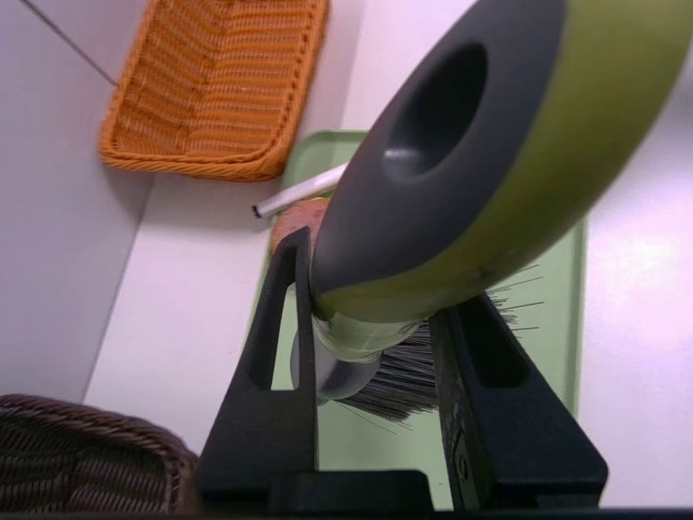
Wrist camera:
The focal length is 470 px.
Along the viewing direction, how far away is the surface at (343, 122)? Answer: The surface at (343, 122) sits about 47.0 cm away.
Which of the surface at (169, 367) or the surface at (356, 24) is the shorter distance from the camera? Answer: The surface at (169, 367) sits closer.
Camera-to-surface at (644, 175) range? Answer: About 37.9 cm.
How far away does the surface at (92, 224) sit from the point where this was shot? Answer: I'd estimate 43.7 cm.
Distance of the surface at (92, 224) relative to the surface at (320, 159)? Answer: Straight line: 22.9 cm.
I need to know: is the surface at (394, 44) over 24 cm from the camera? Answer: Yes.
